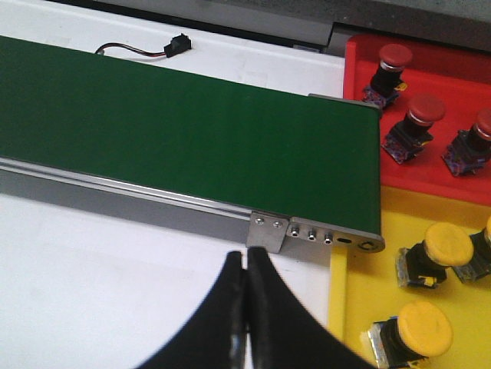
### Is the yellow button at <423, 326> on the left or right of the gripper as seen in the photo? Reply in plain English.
Easy: right.

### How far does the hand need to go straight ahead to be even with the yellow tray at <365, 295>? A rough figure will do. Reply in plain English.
It's 19 cm.

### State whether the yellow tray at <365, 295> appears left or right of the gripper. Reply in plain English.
From what I can see, right.

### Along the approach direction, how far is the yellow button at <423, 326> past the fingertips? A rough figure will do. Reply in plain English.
I'd say 11 cm.

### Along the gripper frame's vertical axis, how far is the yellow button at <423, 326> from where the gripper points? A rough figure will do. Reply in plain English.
The gripper should go 12 cm down.

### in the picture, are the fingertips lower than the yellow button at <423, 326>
No.

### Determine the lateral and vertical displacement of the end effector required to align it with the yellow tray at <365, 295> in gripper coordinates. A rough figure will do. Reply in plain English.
The gripper should go 11 cm right and 15 cm down.

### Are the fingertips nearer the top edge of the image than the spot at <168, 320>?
Yes.

